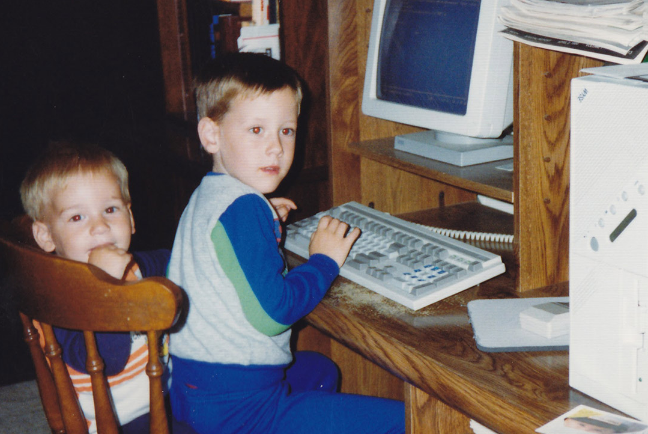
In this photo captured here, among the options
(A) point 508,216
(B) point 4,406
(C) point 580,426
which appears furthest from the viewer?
(B) point 4,406

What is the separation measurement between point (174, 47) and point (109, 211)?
4.18 feet

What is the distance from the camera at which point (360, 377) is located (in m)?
2.02

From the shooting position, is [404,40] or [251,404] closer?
[251,404]

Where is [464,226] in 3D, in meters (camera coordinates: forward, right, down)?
(1.89, 0.30, 0.02)

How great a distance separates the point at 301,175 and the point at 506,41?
0.62 m

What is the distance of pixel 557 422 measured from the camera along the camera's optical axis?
1.05 m

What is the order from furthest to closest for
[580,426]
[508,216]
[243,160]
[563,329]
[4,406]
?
[4,406] → [508,216] → [243,160] → [563,329] → [580,426]

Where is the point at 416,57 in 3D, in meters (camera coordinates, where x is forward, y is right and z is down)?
(1.81, 0.19, -0.32)

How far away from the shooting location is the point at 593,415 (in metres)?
1.07

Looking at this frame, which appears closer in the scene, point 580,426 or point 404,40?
point 580,426

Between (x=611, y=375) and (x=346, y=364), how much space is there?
96 centimetres

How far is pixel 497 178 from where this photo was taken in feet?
5.31

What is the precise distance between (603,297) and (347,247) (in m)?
0.58

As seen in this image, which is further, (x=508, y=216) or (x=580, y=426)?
(x=508, y=216)

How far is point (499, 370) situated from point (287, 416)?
0.41m

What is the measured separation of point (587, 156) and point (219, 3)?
1.68 metres

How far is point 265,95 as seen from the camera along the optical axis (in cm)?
157

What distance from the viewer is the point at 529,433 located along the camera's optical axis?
109 centimetres

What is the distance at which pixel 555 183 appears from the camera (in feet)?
4.78

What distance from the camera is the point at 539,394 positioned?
114cm

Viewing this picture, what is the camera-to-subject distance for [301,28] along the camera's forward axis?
1964mm

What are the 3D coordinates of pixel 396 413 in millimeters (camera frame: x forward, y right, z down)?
(1500, 121, 329)
